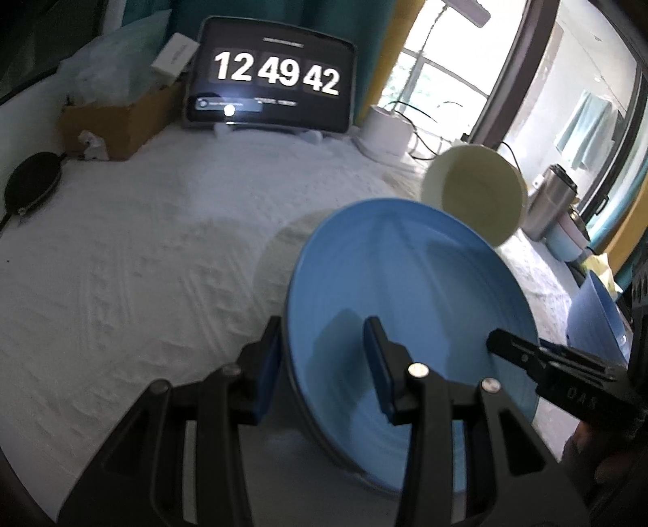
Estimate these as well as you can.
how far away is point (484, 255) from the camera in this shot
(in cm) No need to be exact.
About 18 cm.
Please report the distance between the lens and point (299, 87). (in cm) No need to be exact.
About 29 cm.
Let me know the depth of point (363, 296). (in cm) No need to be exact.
About 15 cm.
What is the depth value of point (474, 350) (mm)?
About 151 mm.
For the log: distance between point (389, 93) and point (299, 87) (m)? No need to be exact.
About 1.79 m.
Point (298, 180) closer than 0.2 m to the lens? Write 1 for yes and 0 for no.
0
